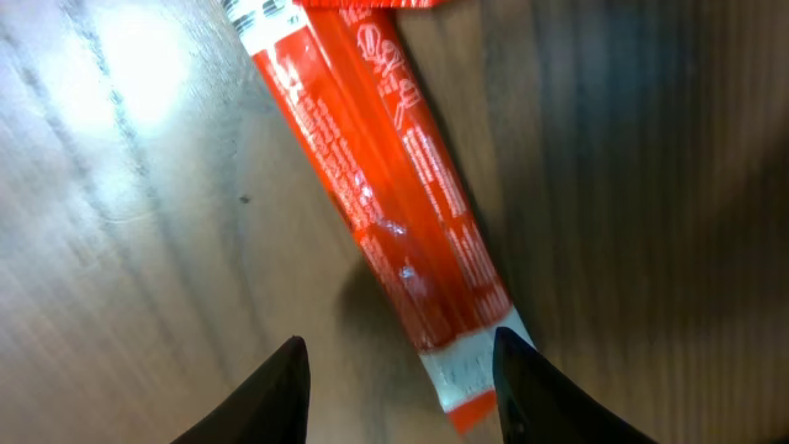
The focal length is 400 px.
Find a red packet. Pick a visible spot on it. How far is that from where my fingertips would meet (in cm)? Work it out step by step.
Where the fingertips would meet: at (389, 367), depth ≈ 9.5 cm
Red packet: at (329, 61), depth ≈ 8.4 cm
Ahead = object depth − fingertip depth = 8.4 − 9.5 = -1.1 cm
Right of the fingertips ≈ -1.3 cm
Down from the fingertips ≈ -6.8 cm
Straight-line distance = √(ahead² + right² + down²) = √((-1.1)² + (-1.3)² + (-6.8)²) = 7.0 cm
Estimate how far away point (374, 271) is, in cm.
10.5
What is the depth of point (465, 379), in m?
0.116
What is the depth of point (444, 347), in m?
0.111
